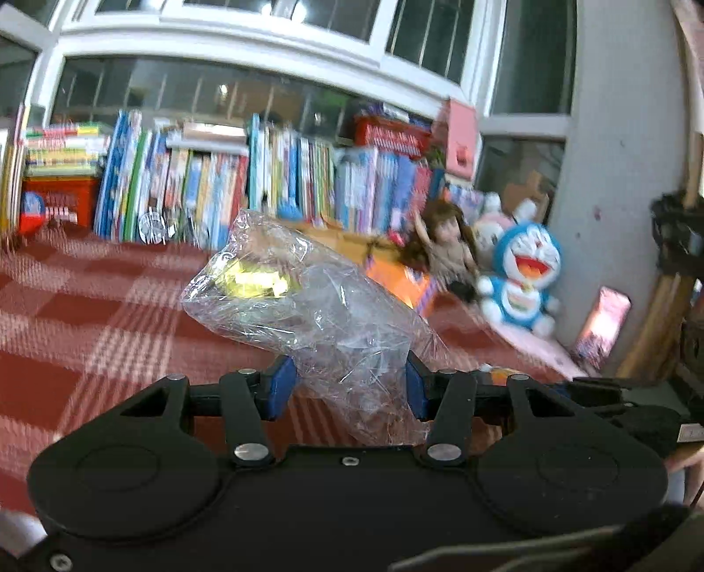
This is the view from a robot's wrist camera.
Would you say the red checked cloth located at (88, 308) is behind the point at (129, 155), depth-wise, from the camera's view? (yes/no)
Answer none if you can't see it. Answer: No.
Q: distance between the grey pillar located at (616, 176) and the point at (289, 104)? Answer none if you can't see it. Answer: 958mm.
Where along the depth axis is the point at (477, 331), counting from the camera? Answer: 588mm.
